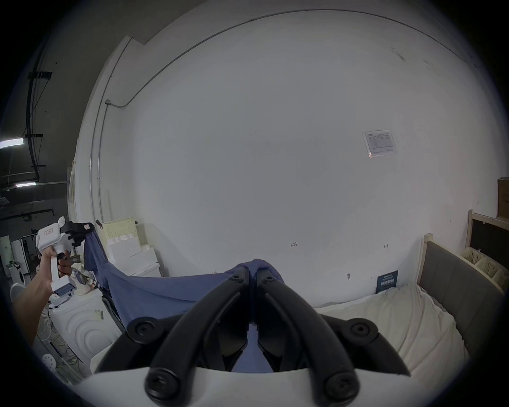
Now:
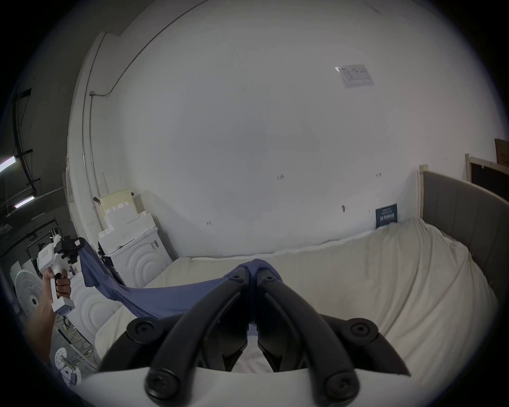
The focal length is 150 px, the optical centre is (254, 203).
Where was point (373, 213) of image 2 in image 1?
[375, 279]
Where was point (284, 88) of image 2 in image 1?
[310, 152]
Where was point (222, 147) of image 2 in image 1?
[237, 204]
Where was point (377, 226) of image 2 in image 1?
[377, 292]
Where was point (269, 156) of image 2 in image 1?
[285, 223]
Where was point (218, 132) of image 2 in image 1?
[235, 188]
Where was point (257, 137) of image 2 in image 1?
[275, 202]
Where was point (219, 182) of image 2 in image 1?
[231, 238]
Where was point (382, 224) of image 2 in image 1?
[382, 289]
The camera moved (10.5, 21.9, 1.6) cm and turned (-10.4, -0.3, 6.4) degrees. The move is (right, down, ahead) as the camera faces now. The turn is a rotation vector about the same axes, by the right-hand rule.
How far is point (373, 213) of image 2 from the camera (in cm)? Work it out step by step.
Same point in image 1: (375, 279)
Lens distortion: too large to triangulate
Depth by eye ≈ 76.1 cm
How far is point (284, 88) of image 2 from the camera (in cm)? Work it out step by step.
Same point in image 1: (310, 152)
Lens distortion: too large to triangulate
Depth by eye ≈ 71.4 cm
